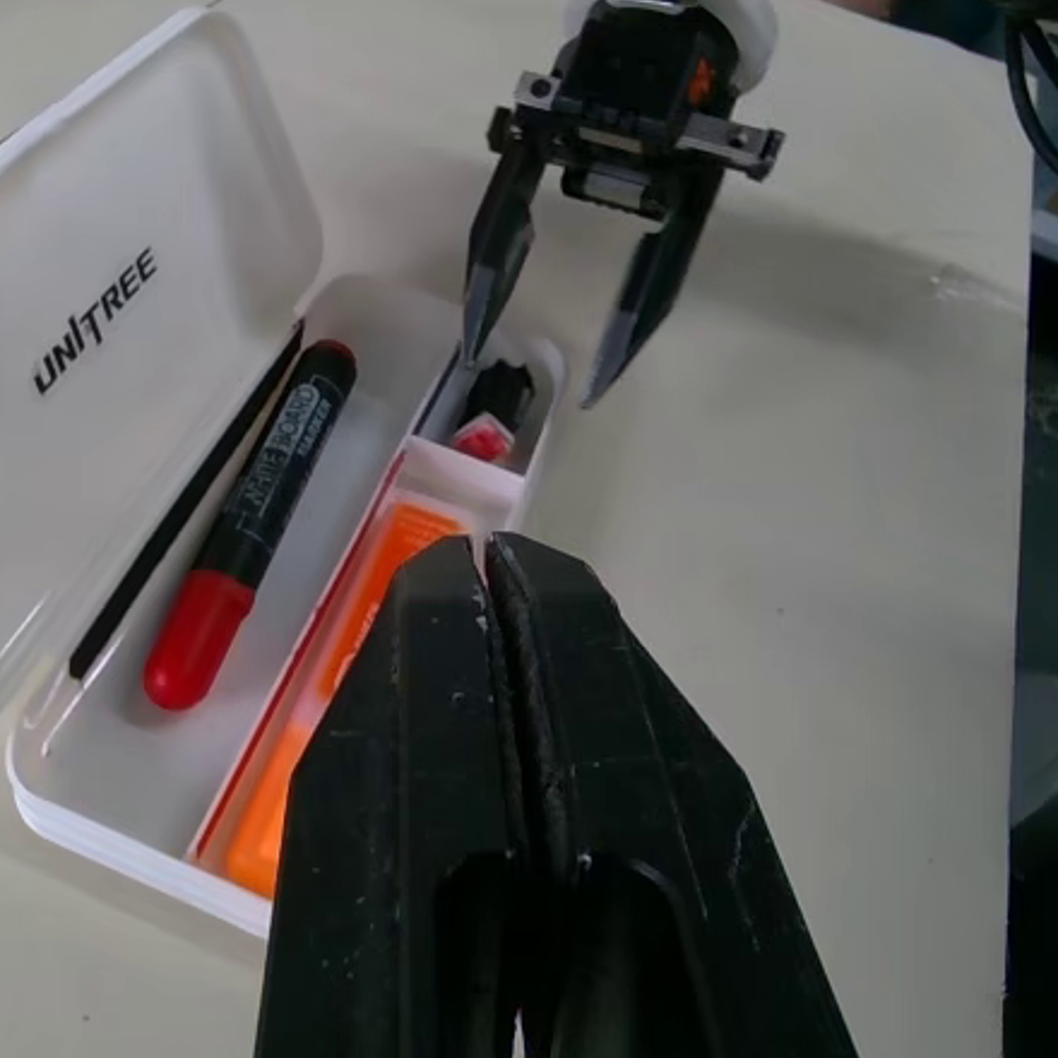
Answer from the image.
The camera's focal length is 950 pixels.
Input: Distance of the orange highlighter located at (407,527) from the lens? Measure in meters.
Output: The depth is 0.259 m.
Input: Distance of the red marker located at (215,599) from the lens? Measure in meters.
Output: The depth is 0.234 m.
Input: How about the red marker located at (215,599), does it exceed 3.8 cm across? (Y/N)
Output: N
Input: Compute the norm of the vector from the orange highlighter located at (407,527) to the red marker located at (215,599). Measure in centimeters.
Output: Around 5.6 cm, point to point.
